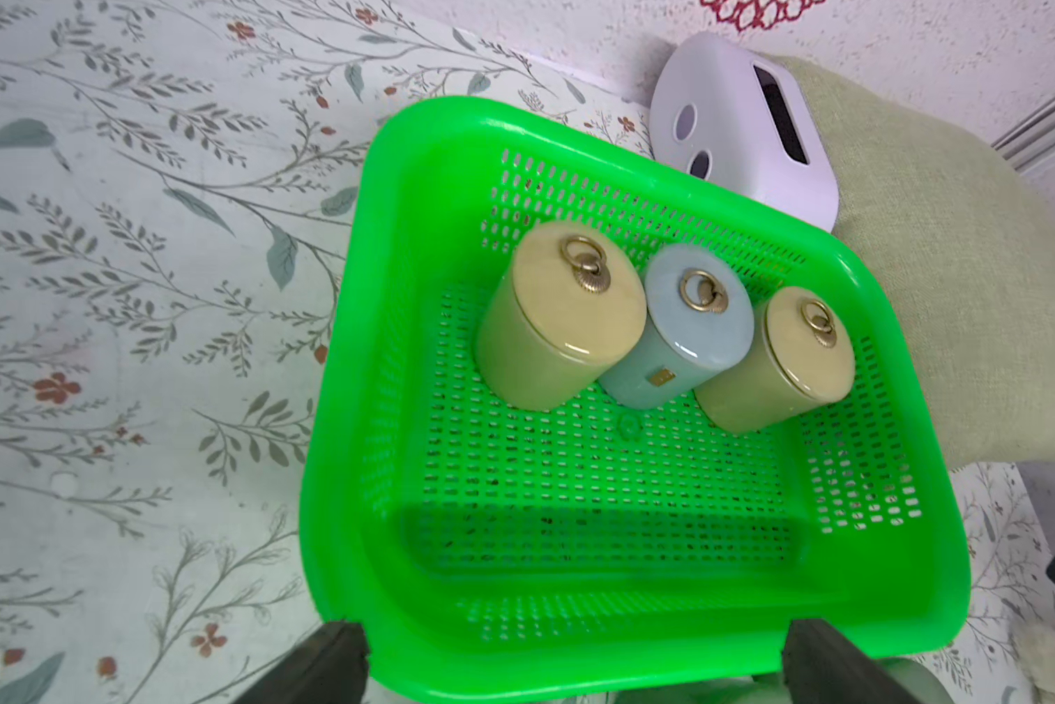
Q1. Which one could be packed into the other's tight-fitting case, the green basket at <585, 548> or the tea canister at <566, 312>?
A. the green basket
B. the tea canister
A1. B

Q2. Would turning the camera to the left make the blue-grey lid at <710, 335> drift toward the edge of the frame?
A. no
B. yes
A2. B

